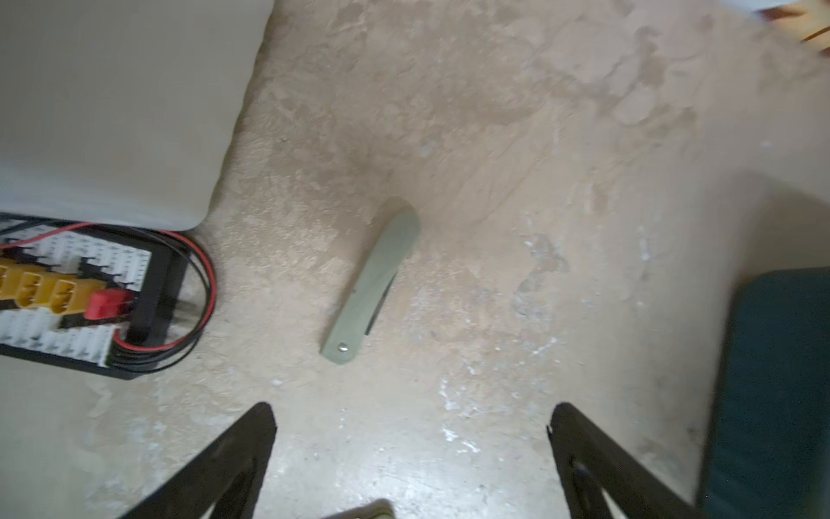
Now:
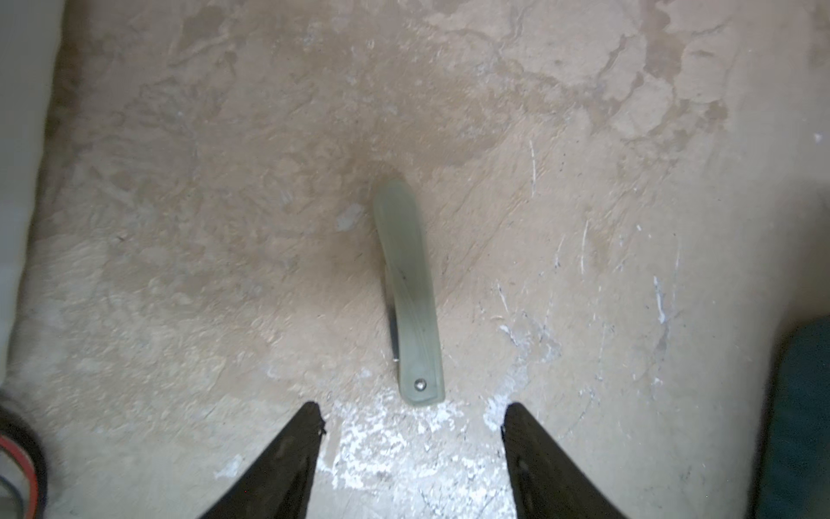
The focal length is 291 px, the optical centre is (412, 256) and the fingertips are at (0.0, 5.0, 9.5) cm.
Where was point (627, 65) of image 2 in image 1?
[625, 74]
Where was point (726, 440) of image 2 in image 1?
[693, 361]
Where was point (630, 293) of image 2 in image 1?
[621, 234]
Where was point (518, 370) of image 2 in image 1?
[537, 276]
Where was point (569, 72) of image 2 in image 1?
[584, 73]
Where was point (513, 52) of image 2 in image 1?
[546, 55]
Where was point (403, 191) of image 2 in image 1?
[466, 137]
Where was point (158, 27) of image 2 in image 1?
[321, 12]
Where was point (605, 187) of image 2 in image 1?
[606, 155]
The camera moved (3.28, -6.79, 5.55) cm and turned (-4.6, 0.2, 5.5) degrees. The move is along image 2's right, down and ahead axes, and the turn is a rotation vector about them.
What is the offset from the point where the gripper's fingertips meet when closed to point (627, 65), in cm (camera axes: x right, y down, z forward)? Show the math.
In image 1: (625, 74)
Lens distortion: small, but non-square pixels can throw off triangulation
Depth by eye: about 16.1 cm
Right of the camera: about 11.9 cm
Down from the camera: about -9.9 cm
Offset = (right, down, depth) - fingertips = (11.9, -9.9, 16.1) - (0.0, 5.0, 9.5) = (11.9, -14.9, 6.6) cm
Between the fingers? no
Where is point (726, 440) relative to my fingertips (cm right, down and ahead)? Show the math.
In image 1: (693, 361)
Lens distortion: small
With the camera's turn undone = (693, 361) rotated by (4.6, -0.2, -5.5) degrees = (692, 309)
Disparity in y = 309 - 440 = -131 px
Pixels from centre = 309 - 256 = 53 px
Depth = (focal length * move down - pixels from centre * move ahead) / disparity = (291 * (-6.79) - 53 * 5.55) / (-131) = (-1975.89 - 294.15) / (-131) = -2270.04 / (-131) = 17.3 cm
Right of the camera: about 18.7 cm
Down from the camera: about 10.3 cm
Offset = (right, down, depth) - fingertips = (18.7, 10.3, 17.3) - (0.0, 5.0, 9.5) = (18.7, 5.3, 7.8) cm
Between the fingers? no
